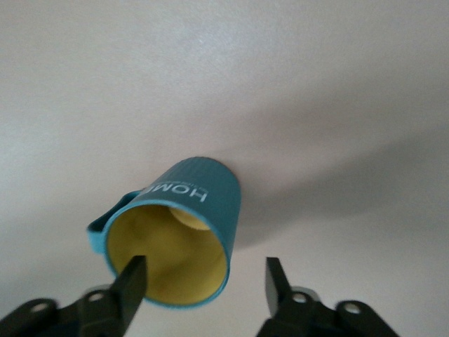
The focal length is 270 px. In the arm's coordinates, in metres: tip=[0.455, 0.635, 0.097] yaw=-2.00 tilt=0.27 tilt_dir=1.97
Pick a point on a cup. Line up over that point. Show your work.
Cup: pixel (178, 222)
Going straight down, the gripper lands at: (232, 200)
Error right in the picture ≈ -0.050 m
Error up in the picture ≈ -0.021 m
Picture right, in the arm's axes = (cos(yaw), sin(yaw)) = (cos(-2.00), sin(-2.00)) = (-0.416, -0.909)
Picture up, in the arm's axes = (-sin(yaw), cos(yaw)) = (0.909, -0.416)
Move = error right × picture right + error up × picture up = -0.050 × (-0.416, -0.909) + (-0.021) × (0.909, -0.416) = (0.002, 0.054) m
Goal = tip + move = (0.455, 0.635) + (0.002, 0.054) = (0.457, 0.689) m
Length of the move = √(0.002² + 0.054²) = 0.054 m
Lined up before moving (within 0.02 m)? 0.054 ≥ 0.02, so no
